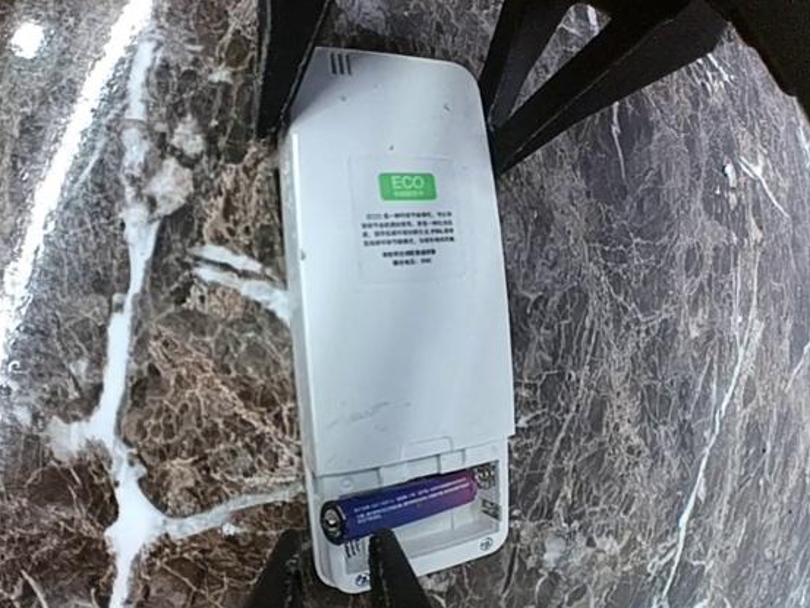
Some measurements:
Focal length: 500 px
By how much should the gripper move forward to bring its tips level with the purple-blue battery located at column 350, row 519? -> 0.8 cm
